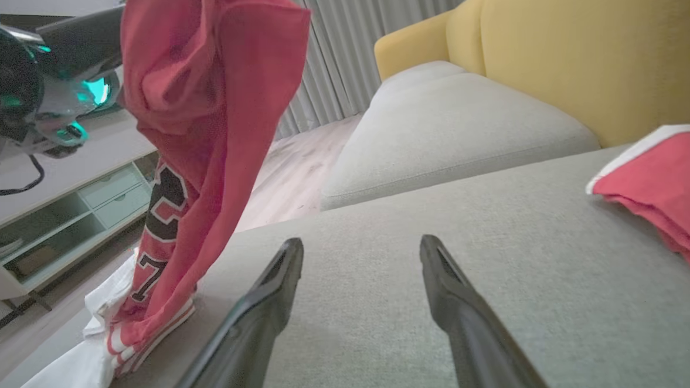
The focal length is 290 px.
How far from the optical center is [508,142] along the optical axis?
0.525 metres

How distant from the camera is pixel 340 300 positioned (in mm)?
239

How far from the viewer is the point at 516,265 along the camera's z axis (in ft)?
0.686

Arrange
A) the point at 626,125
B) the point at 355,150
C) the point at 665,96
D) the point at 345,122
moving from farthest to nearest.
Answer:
the point at 345,122 > the point at 355,150 > the point at 626,125 > the point at 665,96

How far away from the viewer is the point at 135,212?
2.027 metres

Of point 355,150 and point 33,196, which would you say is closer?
point 355,150

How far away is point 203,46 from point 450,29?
238.1 cm

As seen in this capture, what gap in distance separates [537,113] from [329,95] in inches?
127.04

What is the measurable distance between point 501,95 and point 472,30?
0.853m

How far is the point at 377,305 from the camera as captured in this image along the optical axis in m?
0.221

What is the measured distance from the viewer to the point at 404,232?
30.0 centimetres

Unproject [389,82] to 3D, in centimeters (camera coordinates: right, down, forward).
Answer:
(32.2, -79.7, 215.2)

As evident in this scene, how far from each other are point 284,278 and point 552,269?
201 millimetres

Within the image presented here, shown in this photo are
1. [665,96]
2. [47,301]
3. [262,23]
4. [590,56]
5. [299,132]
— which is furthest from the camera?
[299,132]

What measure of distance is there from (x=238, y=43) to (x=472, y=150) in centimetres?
48.5

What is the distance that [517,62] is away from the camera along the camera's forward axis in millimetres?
915

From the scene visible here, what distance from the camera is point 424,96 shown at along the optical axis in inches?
42.63

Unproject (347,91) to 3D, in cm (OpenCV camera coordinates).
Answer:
(3.2, -119.8, 355.3)

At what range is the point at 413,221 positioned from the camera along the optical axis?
319 millimetres

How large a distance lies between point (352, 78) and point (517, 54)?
2.771 metres

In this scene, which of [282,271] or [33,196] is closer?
[282,271]

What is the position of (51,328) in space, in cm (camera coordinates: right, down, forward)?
(-137.9, 62.5, 129.1)
